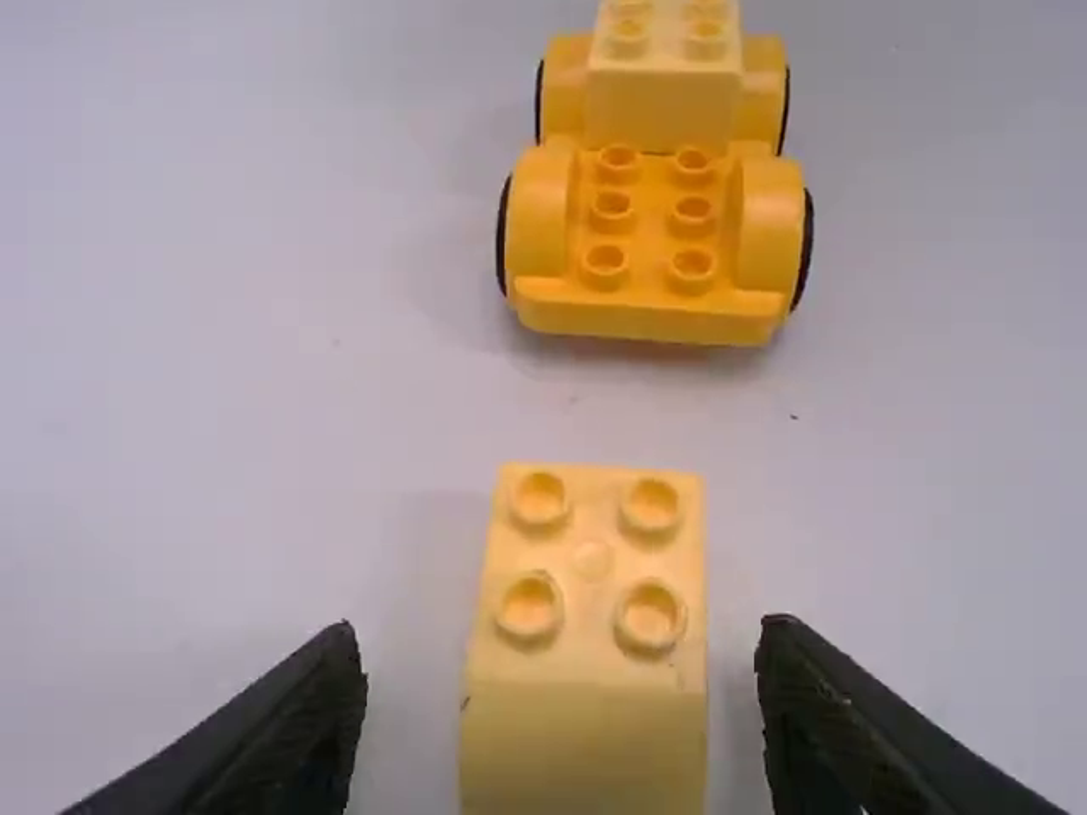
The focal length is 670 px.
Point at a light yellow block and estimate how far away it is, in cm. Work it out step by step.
Pixel: (583, 703)
Endpoints: (471, 639), (705, 639)
Apparent size = 705 - 471 = 234 px
True size ≈ 3.0 cm
Depth = focal length · true size / apparent size = 670 · 3.0 / 234 = 8.6 cm
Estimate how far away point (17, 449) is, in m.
0.133
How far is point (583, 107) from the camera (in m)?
0.148
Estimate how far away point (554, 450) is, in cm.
12.8
